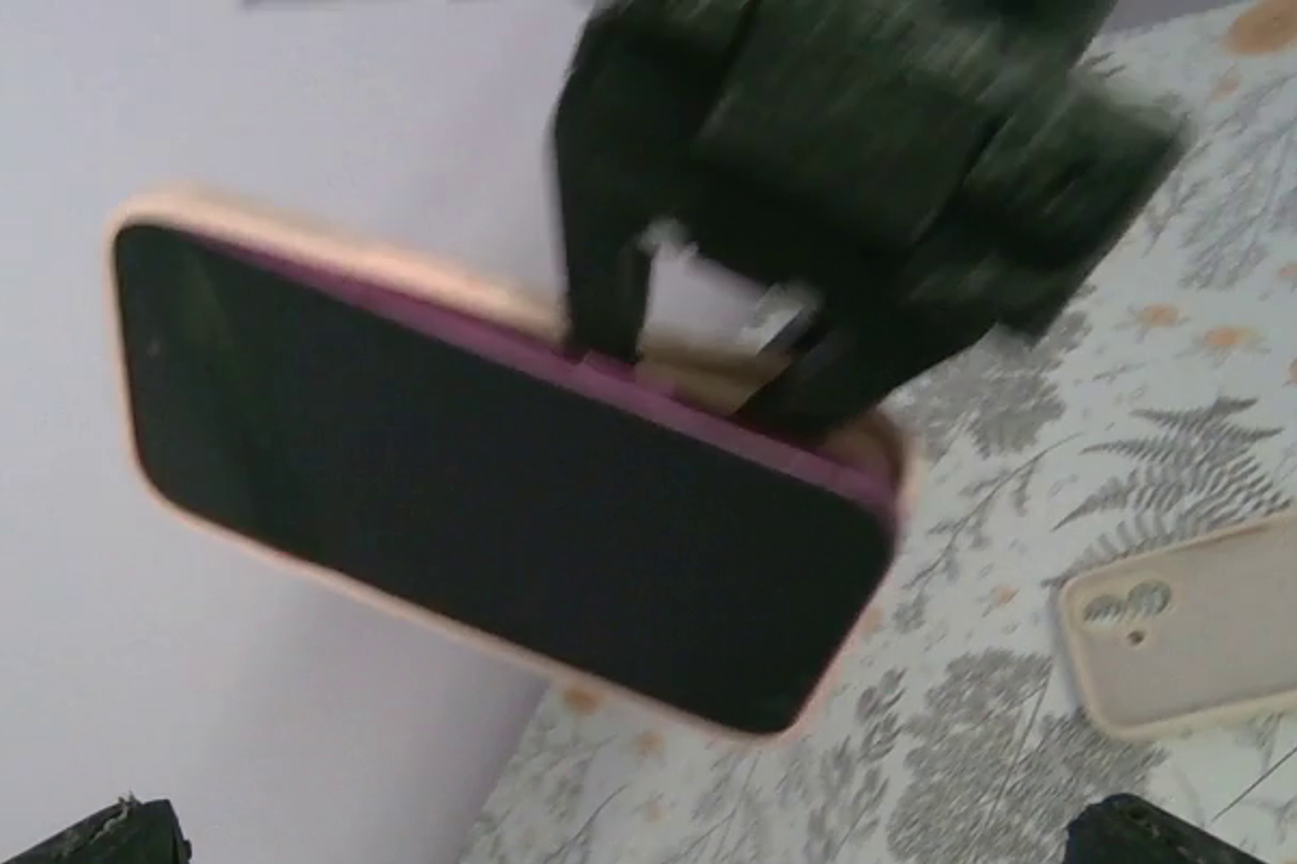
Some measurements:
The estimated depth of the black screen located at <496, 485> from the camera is 6.7 in.
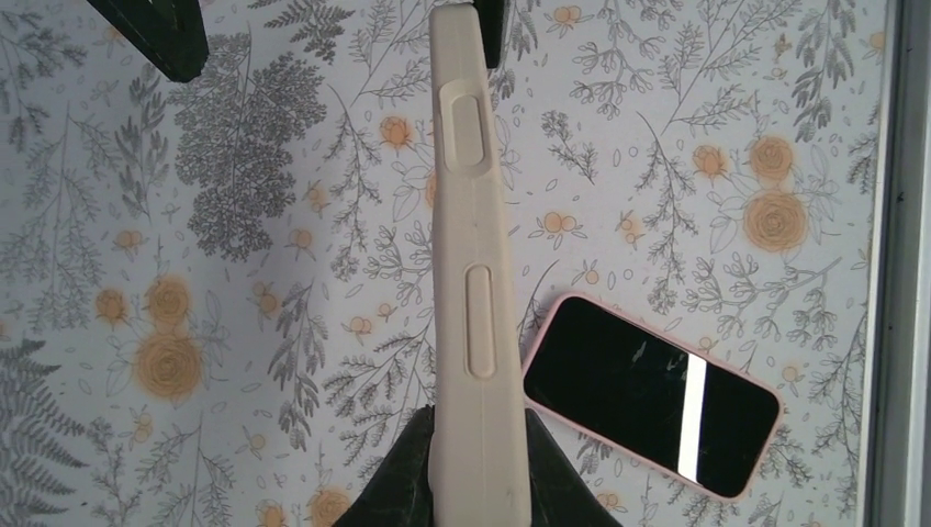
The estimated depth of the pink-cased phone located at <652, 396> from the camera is 11.2 in.
